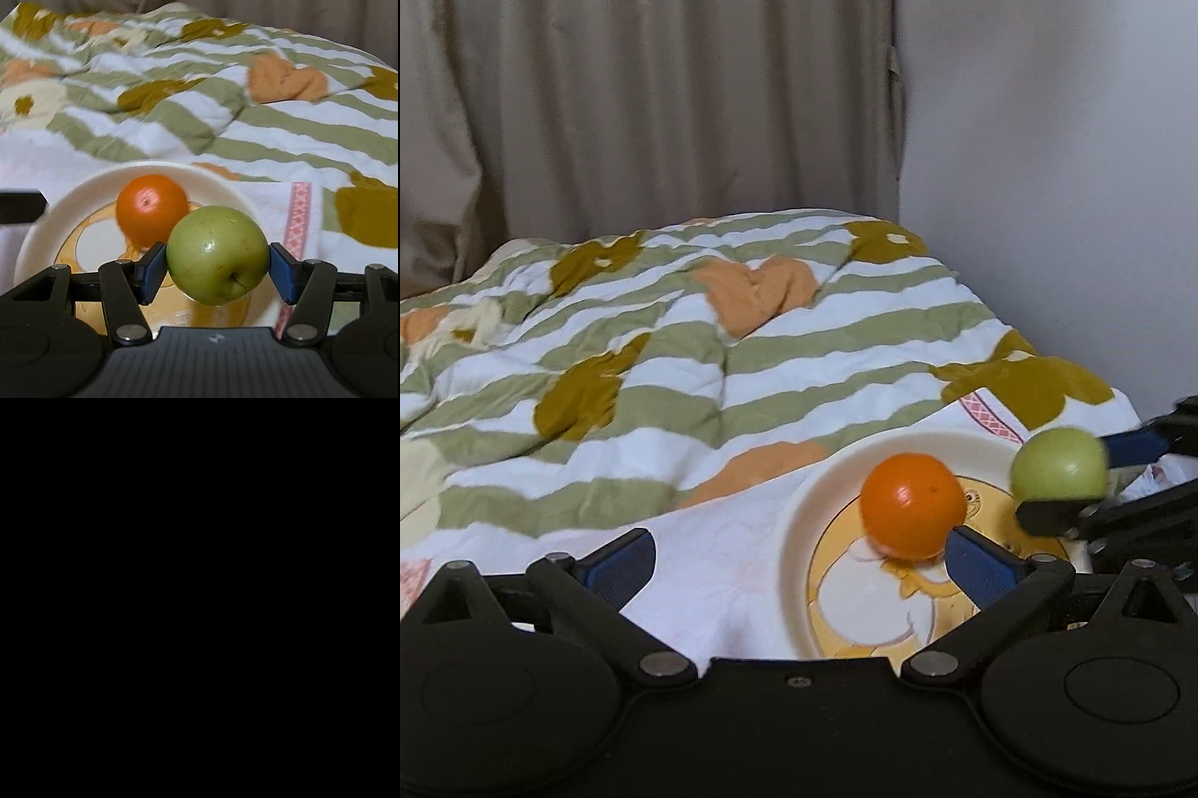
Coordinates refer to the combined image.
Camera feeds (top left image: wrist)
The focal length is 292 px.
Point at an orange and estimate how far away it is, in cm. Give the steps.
Position in the image: (151, 207)
Edges: (126, 239), (171, 179)
Size in the image = √((171 - 126)² + (239 - 179)²) = 75 px
Actual size ≈ 5.6 cm
Distance = focal length · actual size / size in the image = 292 · 5.6 / 75 = 21.8 cm
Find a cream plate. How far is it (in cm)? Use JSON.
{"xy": [63, 204], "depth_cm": 22.7}
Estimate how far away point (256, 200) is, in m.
0.28
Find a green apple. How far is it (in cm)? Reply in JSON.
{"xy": [218, 256], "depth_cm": 11.8}
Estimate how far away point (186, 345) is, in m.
0.05
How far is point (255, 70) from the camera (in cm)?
68.6
